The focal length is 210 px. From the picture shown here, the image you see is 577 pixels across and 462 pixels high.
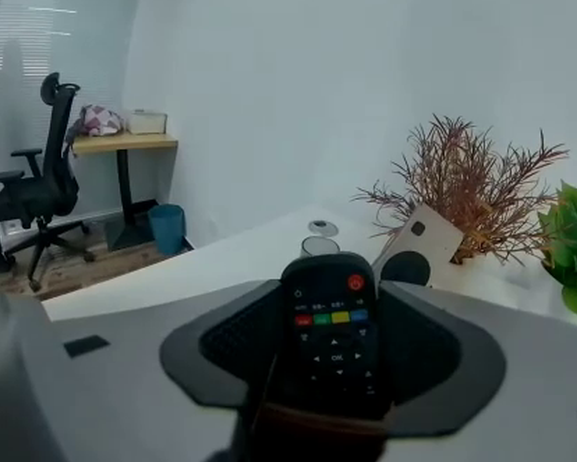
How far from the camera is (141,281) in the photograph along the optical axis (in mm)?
270

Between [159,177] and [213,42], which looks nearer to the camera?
[213,42]

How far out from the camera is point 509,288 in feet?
0.949

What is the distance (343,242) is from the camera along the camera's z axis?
0.419m

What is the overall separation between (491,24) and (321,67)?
0.411m

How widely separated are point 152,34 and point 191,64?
756mm

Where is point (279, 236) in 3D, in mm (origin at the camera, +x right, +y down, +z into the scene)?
(-17, 11, 413)

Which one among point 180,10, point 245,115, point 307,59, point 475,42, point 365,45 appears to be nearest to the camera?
point 475,42

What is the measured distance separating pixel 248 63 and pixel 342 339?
82.6 cm

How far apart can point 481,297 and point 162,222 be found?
5.160ft

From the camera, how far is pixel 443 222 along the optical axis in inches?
4.66

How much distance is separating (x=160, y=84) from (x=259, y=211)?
130.8 cm

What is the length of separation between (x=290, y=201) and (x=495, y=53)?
0.641m

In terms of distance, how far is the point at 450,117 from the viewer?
0.293 meters

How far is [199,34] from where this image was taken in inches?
30.21

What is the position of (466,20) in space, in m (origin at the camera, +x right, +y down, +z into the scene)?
(0.335, -0.392, 0.186)

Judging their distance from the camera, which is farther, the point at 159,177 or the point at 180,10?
the point at 159,177

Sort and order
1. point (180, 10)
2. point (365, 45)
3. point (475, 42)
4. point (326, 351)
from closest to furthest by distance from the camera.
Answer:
point (326, 351), point (475, 42), point (365, 45), point (180, 10)

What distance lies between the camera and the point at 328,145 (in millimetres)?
501

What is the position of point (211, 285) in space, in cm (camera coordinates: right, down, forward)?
(-10.4, 7.5, 28.9)

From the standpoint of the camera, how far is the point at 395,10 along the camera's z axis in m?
0.264

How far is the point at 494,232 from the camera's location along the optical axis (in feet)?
0.647

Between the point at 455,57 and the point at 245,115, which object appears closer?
the point at 455,57
